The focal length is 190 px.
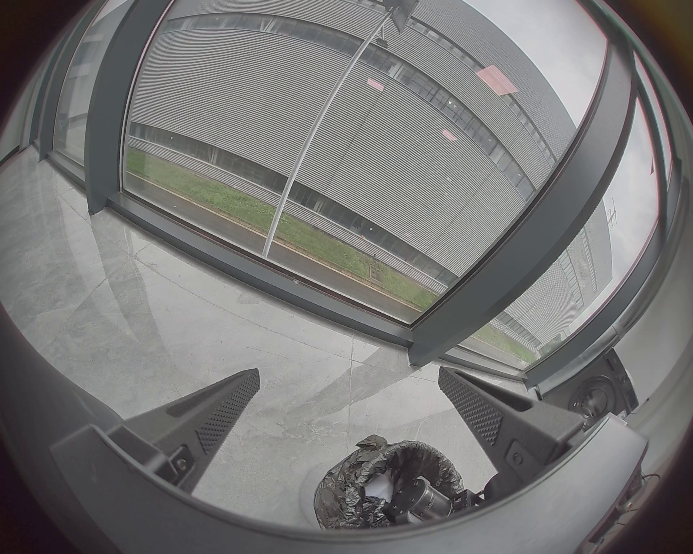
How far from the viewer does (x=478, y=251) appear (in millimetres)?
533

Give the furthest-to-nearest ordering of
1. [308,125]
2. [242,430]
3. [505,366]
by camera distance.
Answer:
[505,366] > [308,125] > [242,430]

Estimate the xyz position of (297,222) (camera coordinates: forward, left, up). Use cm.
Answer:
(51.7, 14.1, 16.1)

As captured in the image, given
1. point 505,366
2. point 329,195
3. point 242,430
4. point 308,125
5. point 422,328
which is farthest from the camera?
point 505,366

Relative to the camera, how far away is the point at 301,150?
15.69 inches

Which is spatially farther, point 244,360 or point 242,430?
point 244,360

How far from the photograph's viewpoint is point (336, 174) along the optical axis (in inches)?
17.19

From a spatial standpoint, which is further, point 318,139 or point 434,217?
point 434,217

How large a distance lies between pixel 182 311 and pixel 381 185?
0.607 m

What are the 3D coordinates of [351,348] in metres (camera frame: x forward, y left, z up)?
(0.583, -0.015, -0.226)

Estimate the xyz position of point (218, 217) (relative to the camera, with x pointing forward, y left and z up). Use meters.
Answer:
(0.501, 0.404, 0.193)

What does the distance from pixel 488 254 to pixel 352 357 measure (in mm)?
554

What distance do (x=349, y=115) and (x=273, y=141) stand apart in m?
0.195

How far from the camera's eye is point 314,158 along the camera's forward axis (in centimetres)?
41.4

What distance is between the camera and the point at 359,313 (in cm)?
64.7

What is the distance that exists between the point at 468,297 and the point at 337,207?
49.3cm

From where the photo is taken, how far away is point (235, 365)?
376 millimetres

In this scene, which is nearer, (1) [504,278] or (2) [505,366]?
(1) [504,278]

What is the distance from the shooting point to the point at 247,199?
47.5cm

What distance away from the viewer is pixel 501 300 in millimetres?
433

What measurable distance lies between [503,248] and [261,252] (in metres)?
0.773

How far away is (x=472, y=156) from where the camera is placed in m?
0.375

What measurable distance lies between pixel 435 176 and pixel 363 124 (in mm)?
224
